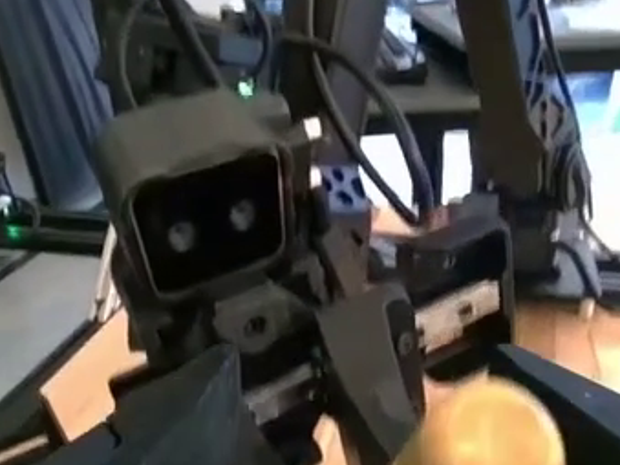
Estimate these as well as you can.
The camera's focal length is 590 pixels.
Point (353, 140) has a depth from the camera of 28 cm.
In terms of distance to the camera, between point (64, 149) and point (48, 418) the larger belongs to point (64, 149).
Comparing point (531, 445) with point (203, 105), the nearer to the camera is point (531, 445).
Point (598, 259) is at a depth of 55 cm.
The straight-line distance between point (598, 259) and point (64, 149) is 279 cm.
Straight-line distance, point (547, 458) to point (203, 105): 14 cm.
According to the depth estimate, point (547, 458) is 6 cm from the camera.
